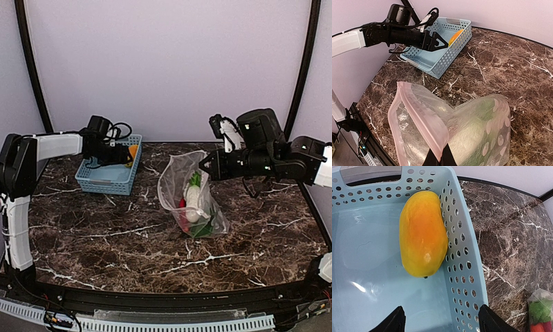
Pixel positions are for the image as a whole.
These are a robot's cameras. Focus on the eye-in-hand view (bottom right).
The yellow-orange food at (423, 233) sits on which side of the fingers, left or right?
Left.

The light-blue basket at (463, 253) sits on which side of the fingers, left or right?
Right.

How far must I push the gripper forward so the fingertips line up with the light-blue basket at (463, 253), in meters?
0.051 m.

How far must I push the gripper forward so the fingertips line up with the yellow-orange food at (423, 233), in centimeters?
6.0 cm.

